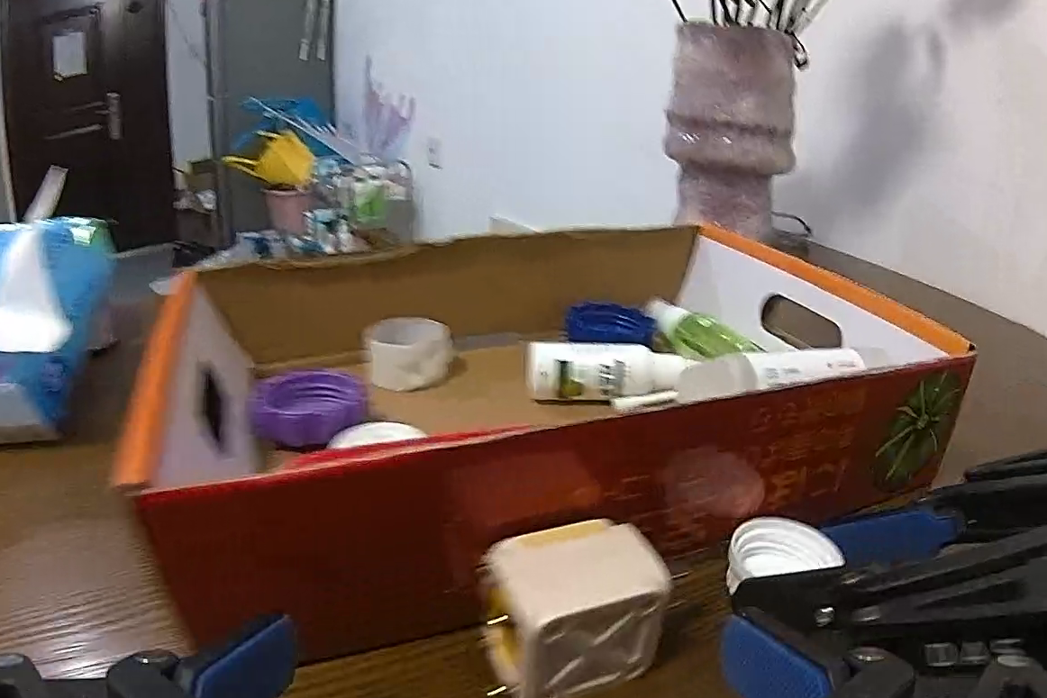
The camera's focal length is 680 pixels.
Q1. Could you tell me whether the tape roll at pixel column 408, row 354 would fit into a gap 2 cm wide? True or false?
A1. false

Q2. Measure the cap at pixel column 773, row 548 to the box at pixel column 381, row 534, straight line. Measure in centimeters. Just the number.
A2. 12.8

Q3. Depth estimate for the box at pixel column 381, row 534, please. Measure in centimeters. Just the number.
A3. 17.5

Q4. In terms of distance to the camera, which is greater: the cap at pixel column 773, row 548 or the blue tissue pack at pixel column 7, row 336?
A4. blue tissue pack

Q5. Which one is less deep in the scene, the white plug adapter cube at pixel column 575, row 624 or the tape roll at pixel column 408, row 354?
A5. white plug adapter cube

